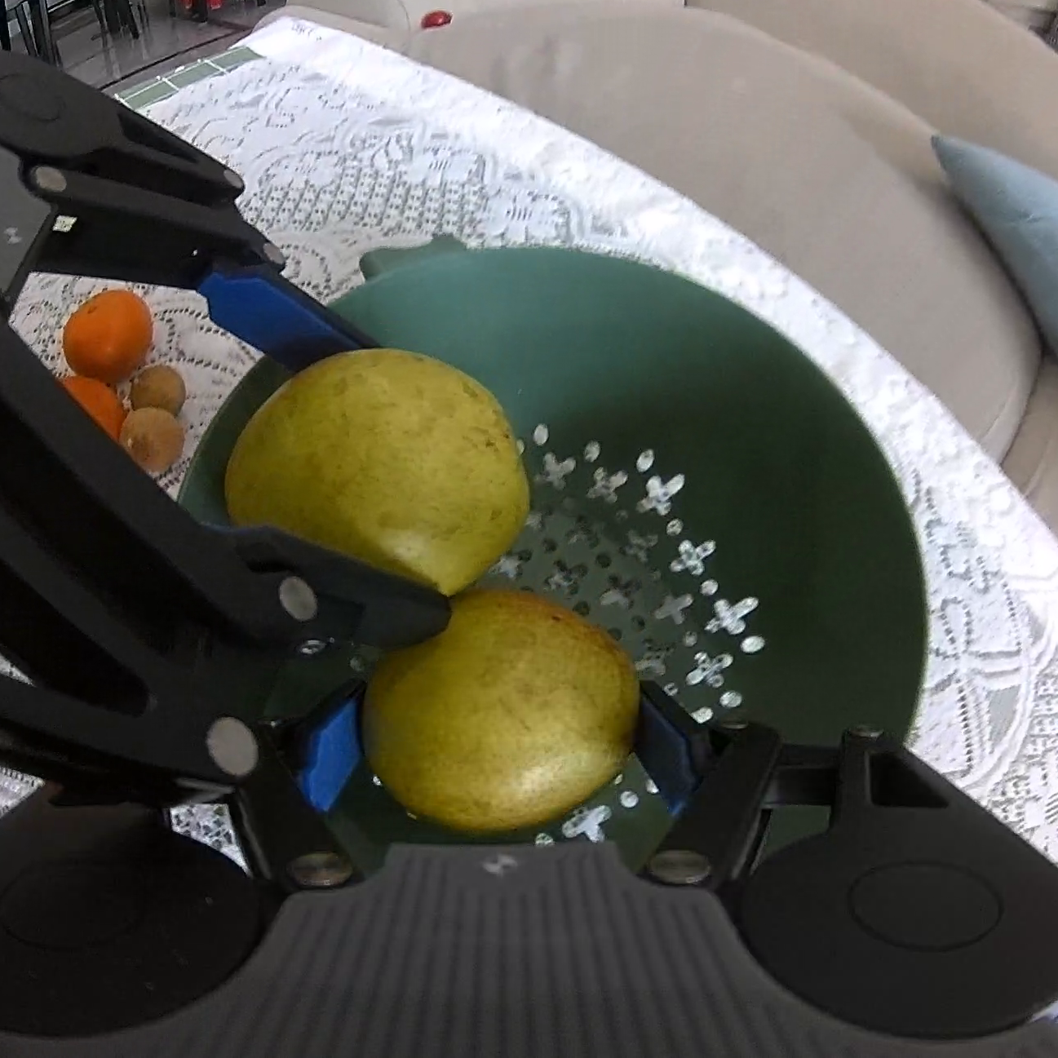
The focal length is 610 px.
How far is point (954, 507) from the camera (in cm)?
25.8
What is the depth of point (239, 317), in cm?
12.6
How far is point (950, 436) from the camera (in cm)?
27.9
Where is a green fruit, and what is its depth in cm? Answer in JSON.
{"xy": [381, 455], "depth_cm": 11.7}
